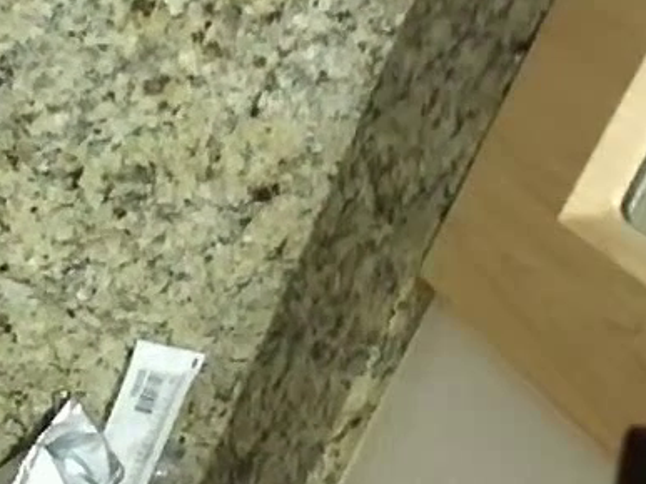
Which of the spot at pixel x=561, y=409 and the spot at pixel x=99, y=192 is the camera farther from?
Answer: spot at pixel x=99, y=192
Which has the larger distance to the camera, the spot at pixel x=533, y=337 or the spot at pixel x=351, y=428?
Answer: spot at pixel x=351, y=428
How far away does the spot at pixel x=546, y=242 sit from the point where this was shot, in m? Digits only.
Answer: 0.453
What's the depth to the spot at pixel x=521, y=149, in m? Digits only.
Answer: 0.474
